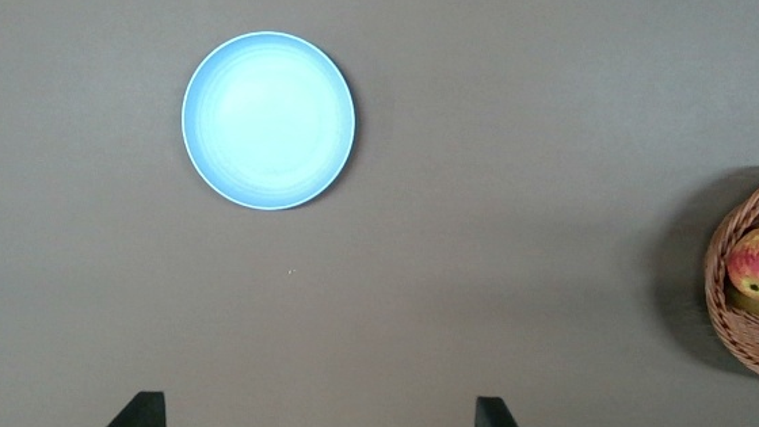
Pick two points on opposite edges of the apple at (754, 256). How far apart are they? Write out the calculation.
Physical size ~ 6.8 cm
Edge pixels: (754, 229), (754, 298)
Size in the image = 298 - 229 = 69 px
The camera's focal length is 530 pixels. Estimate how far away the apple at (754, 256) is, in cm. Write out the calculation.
Depth = focal length * physical size / size in the image = 530 * 6.8 / 69 = 52.2 cm
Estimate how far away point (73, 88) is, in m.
0.626
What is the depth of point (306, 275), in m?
0.643
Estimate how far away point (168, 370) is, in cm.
67.3
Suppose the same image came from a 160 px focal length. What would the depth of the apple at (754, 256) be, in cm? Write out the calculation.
Depth = focal length * physical size / size in the image = 160 * 6.8 / 69 = 15.8 cm
